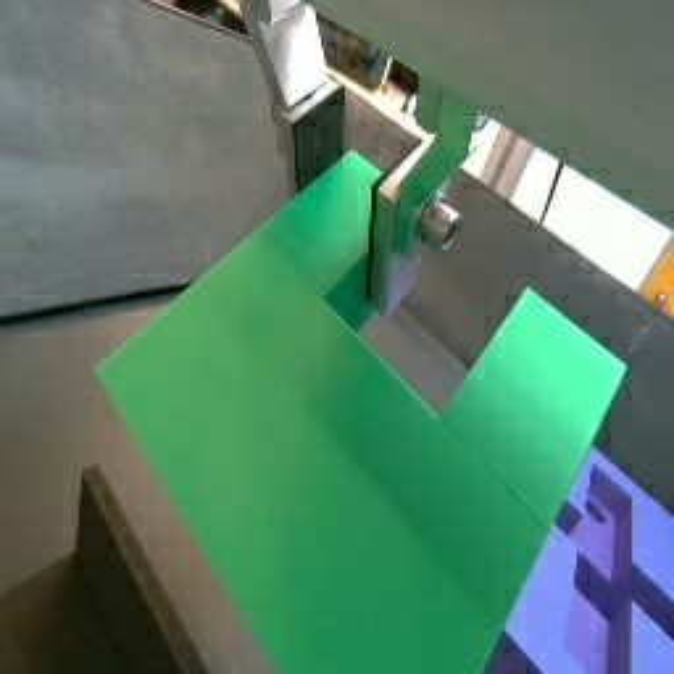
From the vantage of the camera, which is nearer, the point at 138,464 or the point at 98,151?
the point at 138,464

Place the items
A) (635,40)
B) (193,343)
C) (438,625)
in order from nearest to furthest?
(635,40), (438,625), (193,343)

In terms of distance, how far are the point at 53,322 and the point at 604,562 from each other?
0.424 meters

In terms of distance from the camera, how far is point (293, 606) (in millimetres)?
83

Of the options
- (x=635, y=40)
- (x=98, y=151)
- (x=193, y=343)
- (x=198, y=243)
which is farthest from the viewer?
(x=198, y=243)

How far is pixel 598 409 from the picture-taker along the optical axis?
0.335 ft

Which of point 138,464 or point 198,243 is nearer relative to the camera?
point 138,464

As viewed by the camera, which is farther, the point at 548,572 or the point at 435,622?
the point at 548,572

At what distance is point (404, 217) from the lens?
0.374ft

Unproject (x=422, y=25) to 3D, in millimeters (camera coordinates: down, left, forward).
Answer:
(-40, -16, 70)

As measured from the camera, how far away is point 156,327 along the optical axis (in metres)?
0.113

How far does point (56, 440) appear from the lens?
23.6 cm

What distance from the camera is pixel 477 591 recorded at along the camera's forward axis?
8.4 cm

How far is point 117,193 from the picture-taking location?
1.099 ft

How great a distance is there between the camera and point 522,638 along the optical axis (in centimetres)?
20.2

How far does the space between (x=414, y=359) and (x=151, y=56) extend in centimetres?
34.9

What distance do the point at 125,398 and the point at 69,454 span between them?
167 mm

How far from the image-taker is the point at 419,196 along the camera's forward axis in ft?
0.363

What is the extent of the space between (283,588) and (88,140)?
0.338 meters

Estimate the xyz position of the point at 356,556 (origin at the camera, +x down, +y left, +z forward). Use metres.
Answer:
(0.035, -0.006, 0.086)

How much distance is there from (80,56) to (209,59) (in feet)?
0.450

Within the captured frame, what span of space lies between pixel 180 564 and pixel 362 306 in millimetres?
155

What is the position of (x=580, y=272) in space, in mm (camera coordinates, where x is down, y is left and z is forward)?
(-52, -270, 439)
